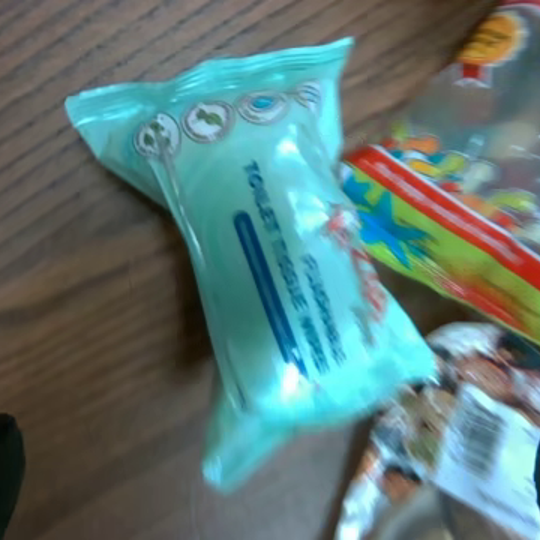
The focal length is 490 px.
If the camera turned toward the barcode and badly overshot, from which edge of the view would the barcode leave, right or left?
left
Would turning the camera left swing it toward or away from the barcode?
away from
